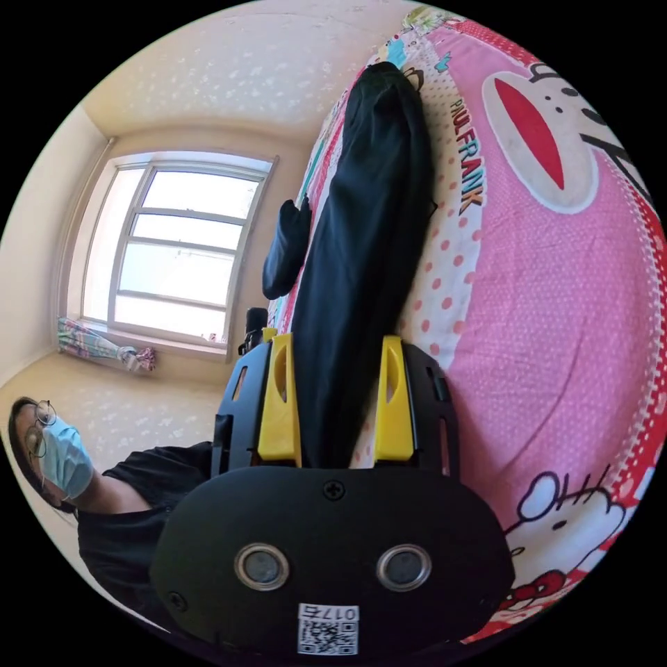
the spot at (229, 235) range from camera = 174 cm
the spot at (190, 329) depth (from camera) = 181 cm
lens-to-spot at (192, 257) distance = 165 cm
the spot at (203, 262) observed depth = 171 cm
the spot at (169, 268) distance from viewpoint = 158 cm
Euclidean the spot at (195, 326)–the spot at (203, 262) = 70 cm
